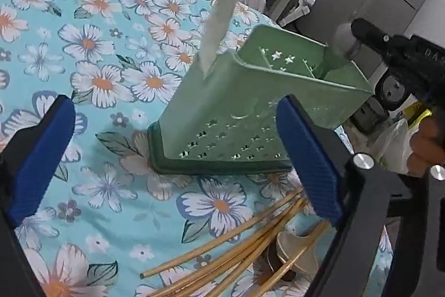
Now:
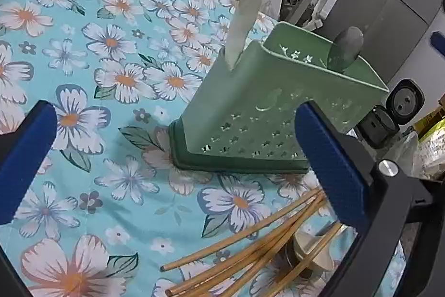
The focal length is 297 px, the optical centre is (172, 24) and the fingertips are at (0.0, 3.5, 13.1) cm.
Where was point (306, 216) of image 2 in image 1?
[290, 216]
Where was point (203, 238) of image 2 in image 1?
[183, 243]
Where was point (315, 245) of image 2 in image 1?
[299, 246]
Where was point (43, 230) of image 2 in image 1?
[24, 241]
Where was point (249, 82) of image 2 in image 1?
[223, 92]
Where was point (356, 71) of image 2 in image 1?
[339, 74]
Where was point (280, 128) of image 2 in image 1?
[259, 133]
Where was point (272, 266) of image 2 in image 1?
[254, 269]
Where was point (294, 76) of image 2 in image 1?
[271, 85]
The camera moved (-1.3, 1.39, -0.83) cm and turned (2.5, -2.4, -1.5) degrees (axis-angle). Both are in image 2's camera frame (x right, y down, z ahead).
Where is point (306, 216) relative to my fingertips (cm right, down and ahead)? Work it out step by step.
Same point in image 1: (290, 216)
Lens distortion: noticeable, but triangulation still works here
With the camera's turn undone = (290, 216) rotated by (-2.5, 2.4, 1.5) degrees = (303, 242)
Disparity in y = 242 - 216 = 26 px
Pixels from centre = 242 - 24 = 218 px
Depth = (focal length * move down - pixels from centre * move ahead) / disparity = (297 * 1.39 - 218 * (-0.83)) / 26 = (412.83 - (-180.94)) / 26 = 593.77 / 26 = 22.8 cm
Right of the camera ~ 13.4 cm
Down from the camera ~ 19.1 cm
Offset = (right, down, depth) - fingertips = (13.4, 19.1, 22.8) - (0.0, 3.5, 13.1) = (13.4, 15.6, 9.7) cm
If I closed now, would that point be between the fingertips? no
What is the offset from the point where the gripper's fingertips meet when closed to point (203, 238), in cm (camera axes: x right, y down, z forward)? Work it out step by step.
Same point in image 1: (183, 243)
Lens distortion: too large to triangulate
Estimated depth ~ 19.2 cm
Right of the camera ~ 2.5 cm
Down from the camera ~ 17.1 cm
Offset = (right, down, depth) - fingertips = (2.5, 17.1, 19.2) - (0.0, 3.5, 13.1) = (2.5, 13.6, 6.1) cm
If I closed now, would that point be between the fingertips? no
